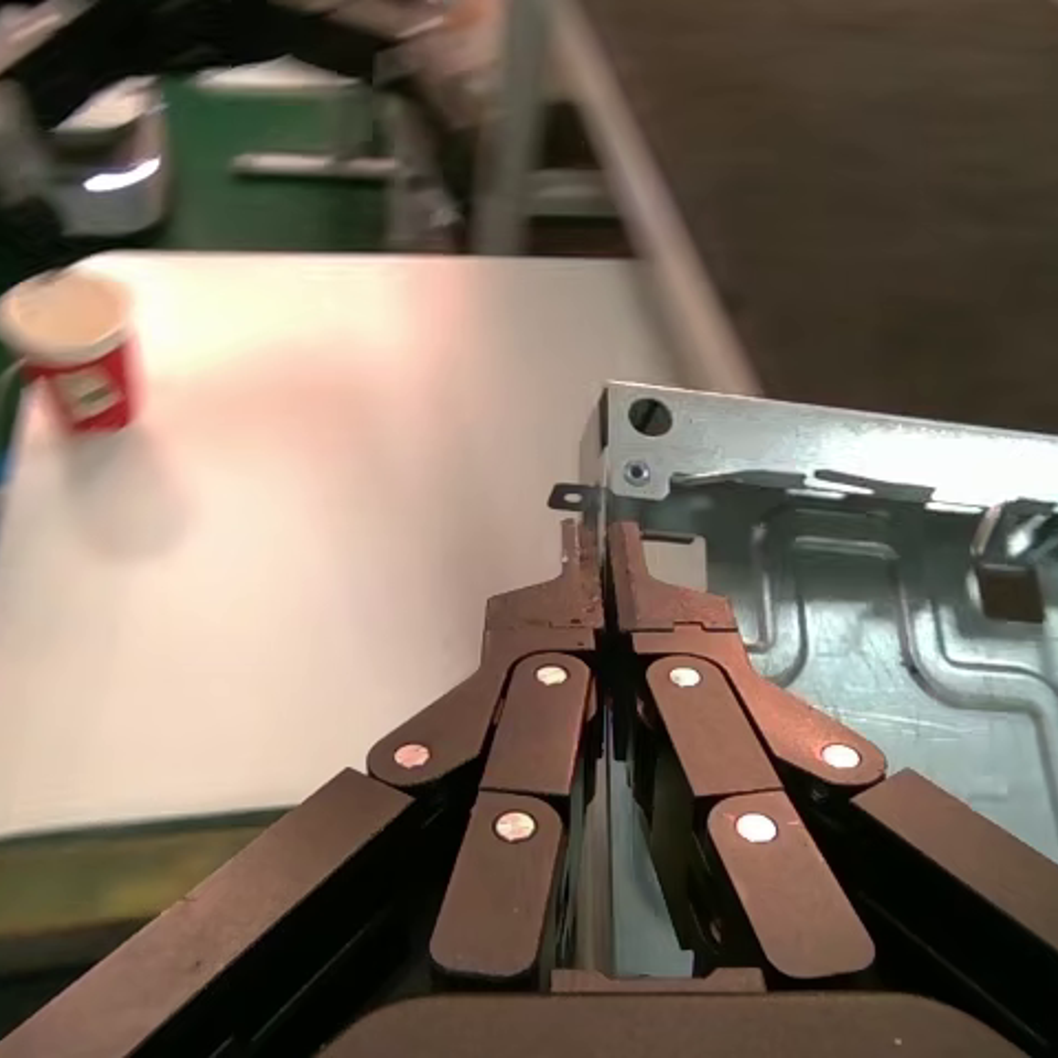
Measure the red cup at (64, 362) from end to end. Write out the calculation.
Physical size ≈ 11.7 cm
Opposite edges: (55, 271), (72, 431)
Size in the image = √((72 - 55)² + (431 - 271)²) = 161 px
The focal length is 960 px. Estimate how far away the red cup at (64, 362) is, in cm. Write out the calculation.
Depth = focal length · physical size / size in the image = 960 · 11.7 / 161 = 69.8 cm
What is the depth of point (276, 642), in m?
0.625
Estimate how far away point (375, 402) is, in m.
0.765
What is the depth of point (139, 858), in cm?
49.2
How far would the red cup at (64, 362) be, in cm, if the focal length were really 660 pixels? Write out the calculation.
Depth = focal length · physical size / size in the image = 660 · 11.7 / 161 = 48.0 cm
